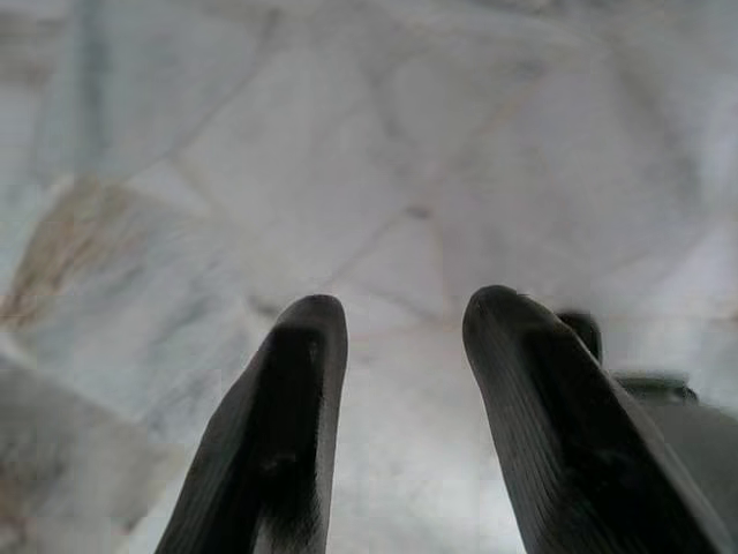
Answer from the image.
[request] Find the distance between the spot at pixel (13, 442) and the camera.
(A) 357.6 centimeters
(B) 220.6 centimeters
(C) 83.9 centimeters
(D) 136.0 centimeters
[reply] (C)
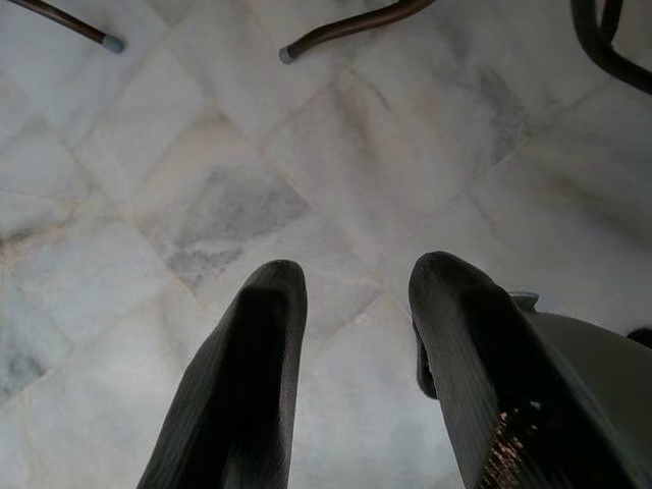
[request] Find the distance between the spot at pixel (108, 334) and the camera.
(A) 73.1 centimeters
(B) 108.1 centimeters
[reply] (A)
